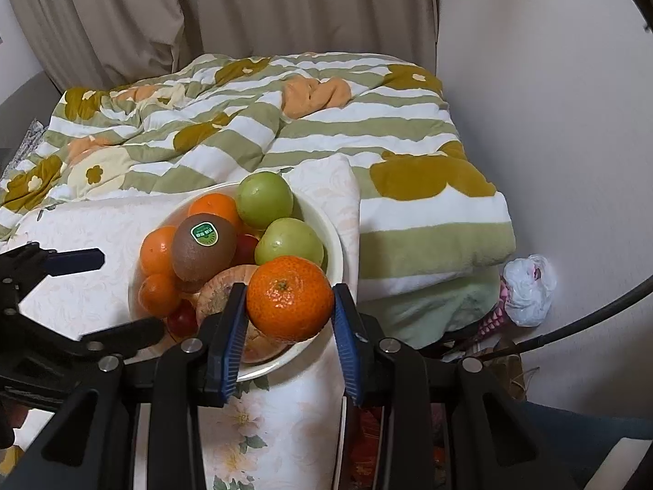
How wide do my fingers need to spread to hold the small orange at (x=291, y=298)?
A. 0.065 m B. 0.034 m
B
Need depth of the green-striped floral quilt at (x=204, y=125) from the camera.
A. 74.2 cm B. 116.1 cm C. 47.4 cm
A
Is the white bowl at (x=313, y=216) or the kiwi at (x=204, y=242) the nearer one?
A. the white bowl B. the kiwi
B
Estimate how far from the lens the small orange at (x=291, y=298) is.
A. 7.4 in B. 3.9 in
B
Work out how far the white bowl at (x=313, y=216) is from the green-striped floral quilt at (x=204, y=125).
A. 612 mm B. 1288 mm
A
